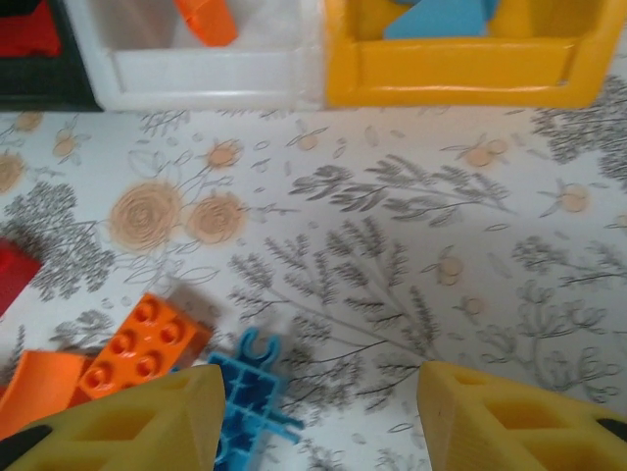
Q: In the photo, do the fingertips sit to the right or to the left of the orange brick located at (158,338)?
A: right
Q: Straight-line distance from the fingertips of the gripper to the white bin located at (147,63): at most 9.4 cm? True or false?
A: false
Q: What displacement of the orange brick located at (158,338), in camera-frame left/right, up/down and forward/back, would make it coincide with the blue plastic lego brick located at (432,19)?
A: 12.3 cm right, 14.7 cm up, 1.8 cm forward
